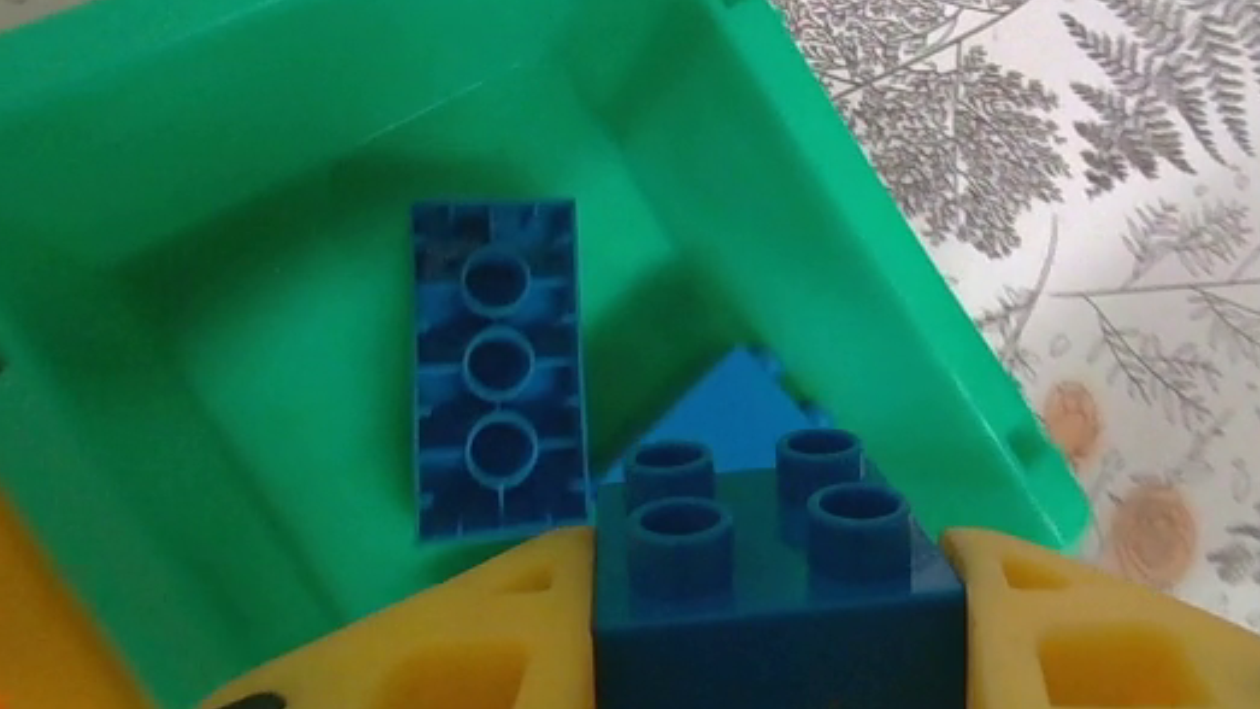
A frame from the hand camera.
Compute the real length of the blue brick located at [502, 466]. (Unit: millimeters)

Probably 63 millimetres.

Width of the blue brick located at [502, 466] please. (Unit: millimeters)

Just about 30 millimetres.

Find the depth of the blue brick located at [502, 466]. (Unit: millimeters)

Looks like 175 millimetres.

